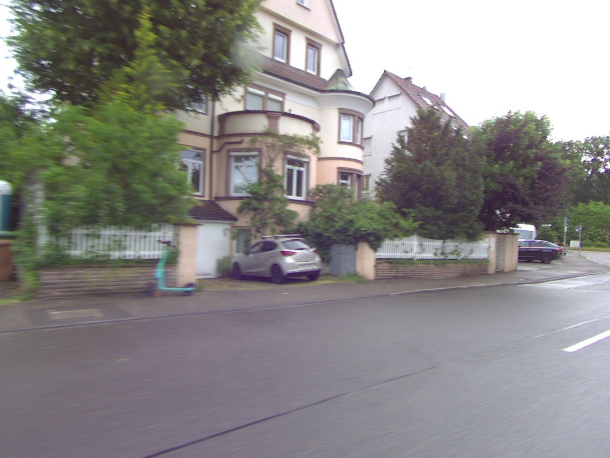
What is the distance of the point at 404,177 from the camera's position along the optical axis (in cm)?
1597

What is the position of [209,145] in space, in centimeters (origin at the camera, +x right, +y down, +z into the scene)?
(-419, -354, 1763)

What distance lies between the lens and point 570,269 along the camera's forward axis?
761 inches

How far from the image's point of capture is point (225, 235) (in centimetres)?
1721

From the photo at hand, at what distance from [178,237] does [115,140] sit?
8.61 feet

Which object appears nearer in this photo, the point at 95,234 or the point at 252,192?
the point at 95,234

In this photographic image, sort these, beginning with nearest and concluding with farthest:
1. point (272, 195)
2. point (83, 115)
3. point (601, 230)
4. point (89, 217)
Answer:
point (83, 115)
point (89, 217)
point (272, 195)
point (601, 230)

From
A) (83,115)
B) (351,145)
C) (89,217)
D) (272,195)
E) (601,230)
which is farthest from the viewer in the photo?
(601,230)

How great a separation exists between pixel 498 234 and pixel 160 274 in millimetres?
16071

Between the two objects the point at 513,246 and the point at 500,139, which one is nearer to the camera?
the point at 500,139

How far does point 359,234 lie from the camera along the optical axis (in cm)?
1409

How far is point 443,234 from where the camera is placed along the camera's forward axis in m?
16.5

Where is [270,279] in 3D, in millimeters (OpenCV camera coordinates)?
(-1125, 1531, 12767)

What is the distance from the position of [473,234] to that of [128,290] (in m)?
13.9

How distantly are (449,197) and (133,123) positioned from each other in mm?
11365

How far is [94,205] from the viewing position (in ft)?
26.0

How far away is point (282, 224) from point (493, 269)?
9046 mm

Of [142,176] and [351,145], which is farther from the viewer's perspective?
[351,145]

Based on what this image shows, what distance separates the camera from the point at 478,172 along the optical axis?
15.9 metres

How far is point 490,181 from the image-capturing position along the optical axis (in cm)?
1797

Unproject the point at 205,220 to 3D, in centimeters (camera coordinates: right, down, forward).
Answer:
(-414, -34, 1654)

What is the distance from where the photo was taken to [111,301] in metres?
7.79

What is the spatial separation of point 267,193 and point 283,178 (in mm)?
1512
